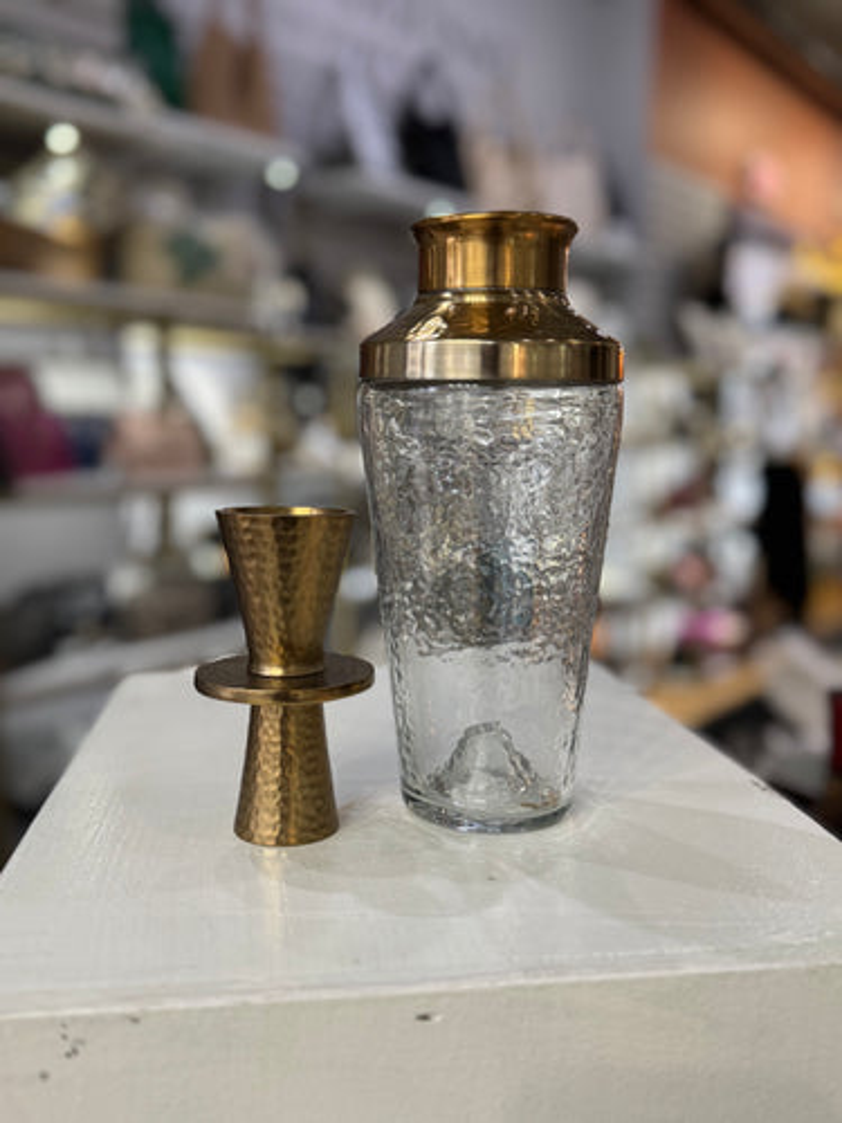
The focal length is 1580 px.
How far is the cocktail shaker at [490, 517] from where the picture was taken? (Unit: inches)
23.3 inches
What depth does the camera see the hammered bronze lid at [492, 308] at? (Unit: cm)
57.2 centimeters
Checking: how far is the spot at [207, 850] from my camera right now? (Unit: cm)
58.4 centimeters
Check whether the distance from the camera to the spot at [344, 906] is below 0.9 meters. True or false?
true
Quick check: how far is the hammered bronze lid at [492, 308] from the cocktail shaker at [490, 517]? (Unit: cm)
7.8 centimeters
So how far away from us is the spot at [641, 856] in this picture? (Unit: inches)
23.0 inches
